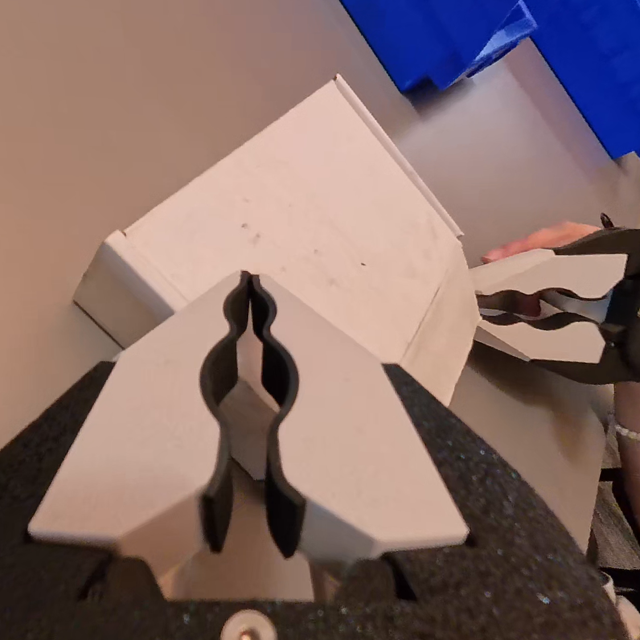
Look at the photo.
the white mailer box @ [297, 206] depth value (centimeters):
18
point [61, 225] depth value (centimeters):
17
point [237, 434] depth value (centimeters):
17
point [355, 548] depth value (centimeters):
7
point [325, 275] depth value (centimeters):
18
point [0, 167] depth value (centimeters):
16
